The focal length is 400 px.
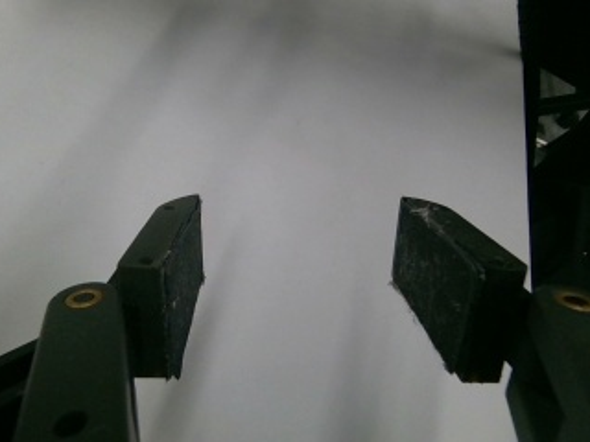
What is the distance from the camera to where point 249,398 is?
0.15 metres

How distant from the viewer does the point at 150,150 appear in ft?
0.57

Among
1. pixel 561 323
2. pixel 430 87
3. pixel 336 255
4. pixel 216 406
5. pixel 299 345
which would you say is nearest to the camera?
pixel 561 323

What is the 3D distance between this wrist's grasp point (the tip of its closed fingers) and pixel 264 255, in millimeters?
64

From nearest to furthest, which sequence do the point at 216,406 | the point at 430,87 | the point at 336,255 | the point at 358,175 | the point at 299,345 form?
the point at 216,406 < the point at 299,345 < the point at 336,255 < the point at 358,175 < the point at 430,87

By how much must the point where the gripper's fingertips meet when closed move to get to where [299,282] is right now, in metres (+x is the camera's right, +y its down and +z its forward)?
(0.002, 0.025, 0.062)

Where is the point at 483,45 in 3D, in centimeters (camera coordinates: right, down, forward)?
(13.3, -12.5, 29.5)

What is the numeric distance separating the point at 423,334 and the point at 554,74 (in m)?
1.44

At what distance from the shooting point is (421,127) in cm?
24.0

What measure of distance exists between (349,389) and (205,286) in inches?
2.80

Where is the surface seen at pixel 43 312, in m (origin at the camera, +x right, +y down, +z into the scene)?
(-0.089, 0.032, 0.134)

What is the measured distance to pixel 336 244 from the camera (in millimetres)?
189

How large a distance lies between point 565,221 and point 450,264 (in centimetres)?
25.4

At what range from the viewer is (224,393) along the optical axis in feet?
0.48

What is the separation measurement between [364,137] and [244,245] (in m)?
0.10

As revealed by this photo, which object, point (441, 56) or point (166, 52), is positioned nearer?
point (166, 52)

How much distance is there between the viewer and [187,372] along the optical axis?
0.14m

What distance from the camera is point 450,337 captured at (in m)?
0.08

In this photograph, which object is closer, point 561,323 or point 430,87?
point 561,323

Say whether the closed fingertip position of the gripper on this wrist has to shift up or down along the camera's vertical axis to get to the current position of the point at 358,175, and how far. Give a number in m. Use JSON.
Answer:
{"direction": "up", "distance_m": 0.025}

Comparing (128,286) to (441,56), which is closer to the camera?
(128,286)

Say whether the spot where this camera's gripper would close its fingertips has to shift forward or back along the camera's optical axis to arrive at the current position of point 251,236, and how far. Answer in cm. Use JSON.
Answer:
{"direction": "forward", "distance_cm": 6.3}

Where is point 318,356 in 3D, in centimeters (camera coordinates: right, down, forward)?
(0.9, 5.5, 16.4)

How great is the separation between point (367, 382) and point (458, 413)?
43 millimetres

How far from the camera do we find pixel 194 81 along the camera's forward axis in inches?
7.81

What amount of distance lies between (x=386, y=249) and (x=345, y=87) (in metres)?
0.10

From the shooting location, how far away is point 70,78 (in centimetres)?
17.5
